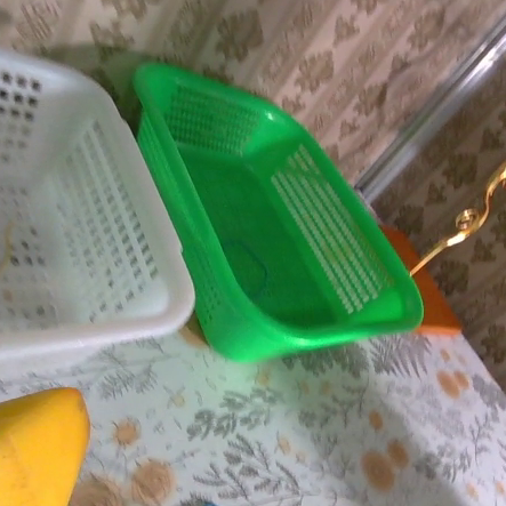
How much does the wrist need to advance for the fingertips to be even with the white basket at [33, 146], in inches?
12.4

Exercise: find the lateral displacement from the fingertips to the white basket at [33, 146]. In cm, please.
left: 23.7

